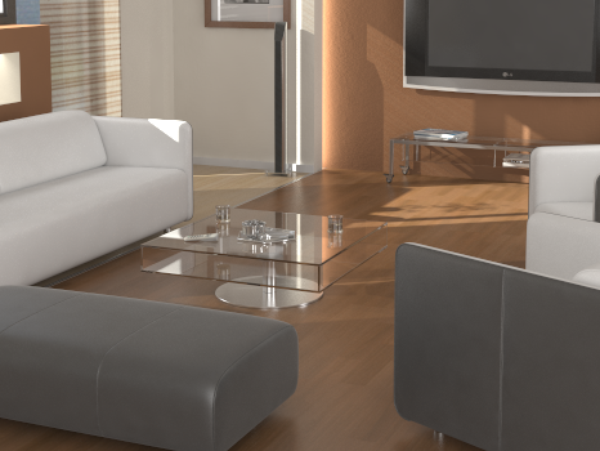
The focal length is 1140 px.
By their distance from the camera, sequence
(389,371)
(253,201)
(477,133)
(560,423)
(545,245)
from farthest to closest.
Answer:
(477,133) > (253,201) > (389,371) > (545,245) > (560,423)

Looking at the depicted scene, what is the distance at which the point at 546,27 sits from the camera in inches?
317

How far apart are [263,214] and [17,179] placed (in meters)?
1.39

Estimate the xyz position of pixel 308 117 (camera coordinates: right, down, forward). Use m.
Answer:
(0.06, -0.83, 8.76)

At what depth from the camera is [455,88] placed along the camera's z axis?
8423mm

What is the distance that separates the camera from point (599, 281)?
11.0ft

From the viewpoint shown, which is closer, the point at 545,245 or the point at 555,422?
the point at 555,422

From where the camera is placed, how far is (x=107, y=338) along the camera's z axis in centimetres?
386

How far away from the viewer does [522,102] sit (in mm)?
8325

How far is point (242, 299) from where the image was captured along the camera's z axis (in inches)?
216

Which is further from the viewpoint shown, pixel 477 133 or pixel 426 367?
pixel 477 133

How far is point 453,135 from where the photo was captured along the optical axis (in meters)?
8.19

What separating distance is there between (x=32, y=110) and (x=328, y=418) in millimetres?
3964

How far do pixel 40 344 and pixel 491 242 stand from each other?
3.41 metres

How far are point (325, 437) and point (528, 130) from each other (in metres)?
4.90

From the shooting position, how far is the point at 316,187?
325 inches

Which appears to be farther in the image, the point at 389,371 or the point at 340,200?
the point at 340,200

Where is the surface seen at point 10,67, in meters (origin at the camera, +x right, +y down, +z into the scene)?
(-1.83, -1.00, 7.18)

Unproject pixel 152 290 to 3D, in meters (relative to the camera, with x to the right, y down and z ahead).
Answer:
(-0.72, 0.32, 5.66)

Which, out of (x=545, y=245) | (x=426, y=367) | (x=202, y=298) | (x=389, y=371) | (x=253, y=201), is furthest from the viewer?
(x=253, y=201)

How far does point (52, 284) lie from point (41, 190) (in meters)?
0.68

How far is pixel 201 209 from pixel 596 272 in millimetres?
4433

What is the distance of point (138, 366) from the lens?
12.1 feet
